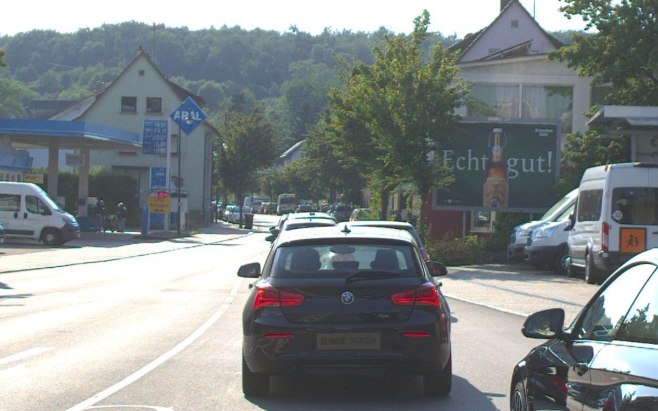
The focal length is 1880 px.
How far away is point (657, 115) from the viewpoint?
53.2 metres

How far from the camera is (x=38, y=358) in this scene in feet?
66.2

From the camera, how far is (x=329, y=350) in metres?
14.6

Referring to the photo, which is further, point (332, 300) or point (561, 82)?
point (561, 82)

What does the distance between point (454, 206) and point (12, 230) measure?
16.8 m

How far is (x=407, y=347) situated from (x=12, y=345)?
795 centimetres

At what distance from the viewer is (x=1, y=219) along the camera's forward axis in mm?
64708

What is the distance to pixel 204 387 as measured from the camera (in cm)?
1689

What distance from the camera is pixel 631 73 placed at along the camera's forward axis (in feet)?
182

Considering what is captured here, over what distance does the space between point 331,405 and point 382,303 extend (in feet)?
3.26

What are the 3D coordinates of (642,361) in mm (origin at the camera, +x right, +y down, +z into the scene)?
(1266, 624, 7557)

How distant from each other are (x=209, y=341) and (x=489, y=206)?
34.4 m

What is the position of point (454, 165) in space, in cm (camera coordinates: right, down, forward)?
(381, -121, 5697)

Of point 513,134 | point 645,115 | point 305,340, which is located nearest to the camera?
point 305,340

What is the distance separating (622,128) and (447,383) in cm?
4387

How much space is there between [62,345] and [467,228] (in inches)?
1660

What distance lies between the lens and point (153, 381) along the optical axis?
57.0 ft

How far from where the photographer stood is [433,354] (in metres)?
14.9

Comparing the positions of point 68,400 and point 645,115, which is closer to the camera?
point 68,400

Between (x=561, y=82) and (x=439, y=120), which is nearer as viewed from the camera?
(x=439, y=120)

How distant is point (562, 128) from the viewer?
56.7 meters

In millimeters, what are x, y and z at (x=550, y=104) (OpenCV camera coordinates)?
(7417, -3366, 63014)

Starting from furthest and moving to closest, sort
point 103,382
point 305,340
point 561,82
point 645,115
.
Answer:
1. point 561,82
2. point 645,115
3. point 103,382
4. point 305,340
